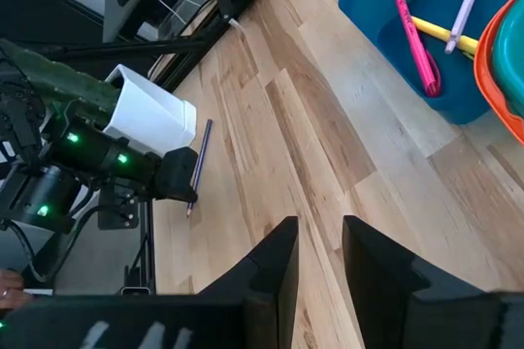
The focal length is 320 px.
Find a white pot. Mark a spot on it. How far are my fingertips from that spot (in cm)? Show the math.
Where the fingertips would meet: pixel (324, 229), depth ~ 10.9 cm
White pot: pixel (151, 107), depth ~ 51.1 cm
Forward = object depth - fingertip depth = 51.1 - 10.9 = 40.2 cm
Right of the fingertips ~ -24.2 cm
Down from the fingertips ~ -13.0 cm
Distance = sqrt(forward**2 + right**2 + down**2) = sqrt(40.2**2 + (-24.2)**2 + (-13.0)**2) = 48.7 cm
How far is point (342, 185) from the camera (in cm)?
34.1
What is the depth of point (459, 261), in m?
0.249
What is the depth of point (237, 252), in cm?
41.3
